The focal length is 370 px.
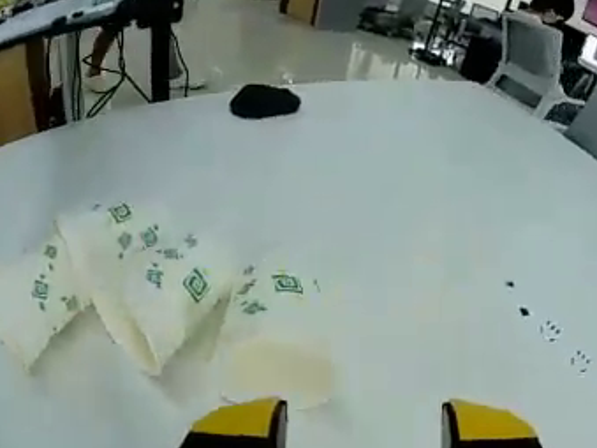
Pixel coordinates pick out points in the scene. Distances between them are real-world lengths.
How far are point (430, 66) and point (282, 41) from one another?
1.576 meters

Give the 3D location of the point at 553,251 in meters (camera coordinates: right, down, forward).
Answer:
(0.293, 0.033, 0.354)

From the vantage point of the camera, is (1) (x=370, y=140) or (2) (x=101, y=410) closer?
(2) (x=101, y=410)

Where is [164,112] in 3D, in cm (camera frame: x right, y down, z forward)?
(-19.7, -15.8, 49.4)

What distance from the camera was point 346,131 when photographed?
0.500 meters

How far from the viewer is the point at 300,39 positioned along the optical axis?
12.004ft

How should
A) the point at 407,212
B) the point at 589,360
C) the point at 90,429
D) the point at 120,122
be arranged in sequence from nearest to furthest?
the point at 90,429 → the point at 589,360 → the point at 407,212 → the point at 120,122

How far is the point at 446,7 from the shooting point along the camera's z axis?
12.212ft

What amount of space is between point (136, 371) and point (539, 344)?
317 mm

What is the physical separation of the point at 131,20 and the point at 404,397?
0.631 metres

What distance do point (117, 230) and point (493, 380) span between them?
290 mm

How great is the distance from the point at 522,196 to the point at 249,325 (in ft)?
1.377

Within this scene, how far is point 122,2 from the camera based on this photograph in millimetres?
419

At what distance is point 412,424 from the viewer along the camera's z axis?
0.207 m

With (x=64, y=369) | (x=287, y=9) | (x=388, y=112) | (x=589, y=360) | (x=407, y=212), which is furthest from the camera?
(x=287, y=9)

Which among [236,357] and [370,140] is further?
[370,140]

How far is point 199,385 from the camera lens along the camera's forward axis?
0.716ft

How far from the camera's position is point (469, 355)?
249 millimetres

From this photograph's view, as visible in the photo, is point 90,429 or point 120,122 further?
point 120,122

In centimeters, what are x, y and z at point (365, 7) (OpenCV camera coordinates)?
(76.0, -277.9, 412.6)

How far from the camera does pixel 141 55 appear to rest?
2.837 m

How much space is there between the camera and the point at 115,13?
39.8cm

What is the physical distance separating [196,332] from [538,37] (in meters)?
1.868
